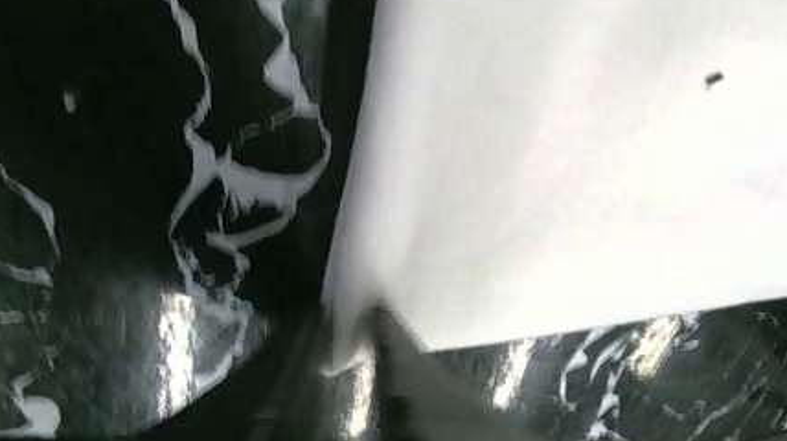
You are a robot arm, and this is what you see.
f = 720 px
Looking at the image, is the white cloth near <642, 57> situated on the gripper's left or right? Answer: right
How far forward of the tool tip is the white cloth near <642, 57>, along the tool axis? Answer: roughly 3.5 centimeters
